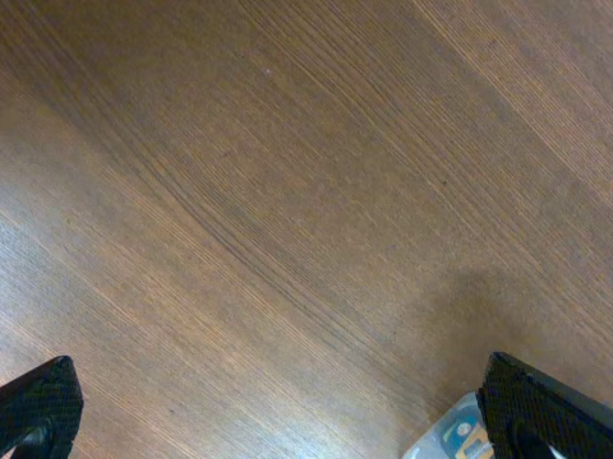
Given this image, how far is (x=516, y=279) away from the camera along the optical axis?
40.6cm

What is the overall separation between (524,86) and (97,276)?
1.408 feet

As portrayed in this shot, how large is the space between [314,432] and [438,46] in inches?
14.93

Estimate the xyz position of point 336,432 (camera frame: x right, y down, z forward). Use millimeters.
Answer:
(29, 199, 405)

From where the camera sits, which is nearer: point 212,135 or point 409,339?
point 212,135

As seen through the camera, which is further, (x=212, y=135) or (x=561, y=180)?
(x=561, y=180)

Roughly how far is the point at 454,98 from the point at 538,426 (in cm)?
35.2

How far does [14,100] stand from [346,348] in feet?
1.21

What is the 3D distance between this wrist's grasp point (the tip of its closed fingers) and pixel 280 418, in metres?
0.34

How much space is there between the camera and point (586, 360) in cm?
42.4

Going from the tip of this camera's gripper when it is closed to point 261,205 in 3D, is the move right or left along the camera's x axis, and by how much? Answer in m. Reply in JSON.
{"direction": "left", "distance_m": 0.035}

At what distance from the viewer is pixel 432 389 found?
0.41 m

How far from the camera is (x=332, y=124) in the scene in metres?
0.37

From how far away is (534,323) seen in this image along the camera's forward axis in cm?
41.3

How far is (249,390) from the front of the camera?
0.39 m

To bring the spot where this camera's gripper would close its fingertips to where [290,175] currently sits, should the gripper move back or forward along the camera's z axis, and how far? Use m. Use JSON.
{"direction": "forward", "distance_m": 0.277}

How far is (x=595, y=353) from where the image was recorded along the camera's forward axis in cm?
42.4

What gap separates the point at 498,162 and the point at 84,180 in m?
0.37

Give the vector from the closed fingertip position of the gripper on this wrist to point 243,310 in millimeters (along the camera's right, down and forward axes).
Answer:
(-53, 41, 286)

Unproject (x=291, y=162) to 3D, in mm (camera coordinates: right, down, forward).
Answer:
(-14, -60, 371)

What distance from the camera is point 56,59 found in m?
0.34

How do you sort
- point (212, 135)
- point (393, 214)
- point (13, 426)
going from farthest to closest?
point (393, 214) → point (212, 135) → point (13, 426)

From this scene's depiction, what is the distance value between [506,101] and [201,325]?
0.35 metres

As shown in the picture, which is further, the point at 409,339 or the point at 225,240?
the point at 409,339

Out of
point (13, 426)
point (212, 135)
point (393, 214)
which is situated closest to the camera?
point (13, 426)

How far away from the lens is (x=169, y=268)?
369mm

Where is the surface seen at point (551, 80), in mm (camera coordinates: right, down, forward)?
(228, -139, 397)
